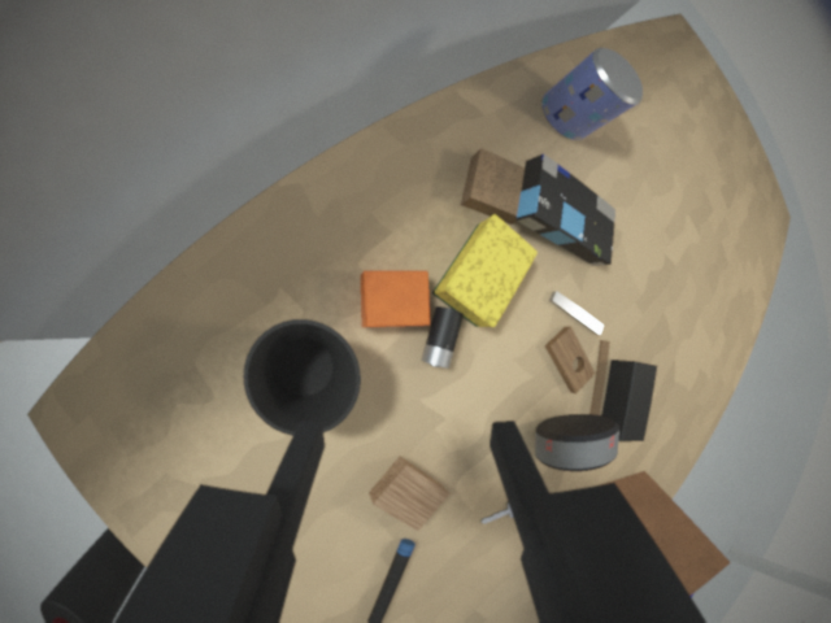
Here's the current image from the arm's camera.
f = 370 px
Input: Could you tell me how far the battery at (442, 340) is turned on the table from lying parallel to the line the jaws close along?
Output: roughly 73°
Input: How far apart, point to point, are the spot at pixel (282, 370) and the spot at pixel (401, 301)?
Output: roughly 11.6 cm
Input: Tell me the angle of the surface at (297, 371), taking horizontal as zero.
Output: roughly 0°
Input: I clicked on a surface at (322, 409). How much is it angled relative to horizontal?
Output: roughly 81°
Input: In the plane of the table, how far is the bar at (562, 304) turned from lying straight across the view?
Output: roughly 28°
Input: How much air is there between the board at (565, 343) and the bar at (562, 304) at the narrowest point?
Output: roughly 1.3 cm
